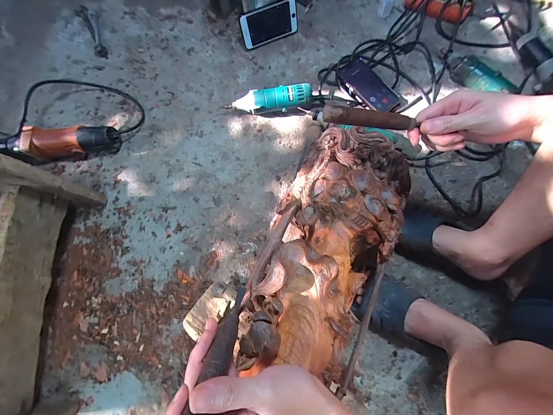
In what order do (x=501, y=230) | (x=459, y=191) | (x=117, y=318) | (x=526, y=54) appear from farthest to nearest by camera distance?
1. (x=526, y=54)
2. (x=459, y=191)
3. (x=117, y=318)
4. (x=501, y=230)

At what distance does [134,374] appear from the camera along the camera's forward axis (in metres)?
0.467

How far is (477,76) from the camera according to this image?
1.888 ft

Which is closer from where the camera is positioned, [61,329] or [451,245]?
[451,245]

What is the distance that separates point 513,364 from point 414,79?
66.8 centimetres

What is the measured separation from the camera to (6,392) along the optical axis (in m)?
0.373

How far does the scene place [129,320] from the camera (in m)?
0.491

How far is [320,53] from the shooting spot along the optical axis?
2.146 ft

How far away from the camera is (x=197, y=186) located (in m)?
0.560

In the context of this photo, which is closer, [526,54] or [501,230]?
[501,230]

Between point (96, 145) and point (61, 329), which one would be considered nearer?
point (61, 329)

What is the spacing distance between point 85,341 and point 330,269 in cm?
53.1

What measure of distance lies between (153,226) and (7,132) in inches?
18.13

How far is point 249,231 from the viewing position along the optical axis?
533mm

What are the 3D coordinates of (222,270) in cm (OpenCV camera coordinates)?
(-11.7, 13.5, 51.0)

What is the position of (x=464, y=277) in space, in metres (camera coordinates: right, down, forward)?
(0.409, 0.152, 0.515)

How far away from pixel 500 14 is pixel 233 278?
996 mm

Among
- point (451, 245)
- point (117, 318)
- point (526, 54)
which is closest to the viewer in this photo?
point (451, 245)

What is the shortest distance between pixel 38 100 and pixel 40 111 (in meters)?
0.032

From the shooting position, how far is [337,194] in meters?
0.322

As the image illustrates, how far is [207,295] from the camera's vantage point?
436 mm

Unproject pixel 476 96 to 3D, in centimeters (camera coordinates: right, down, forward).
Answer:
(24.1, -13.4, 28.5)

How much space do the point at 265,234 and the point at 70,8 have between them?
3.098 feet
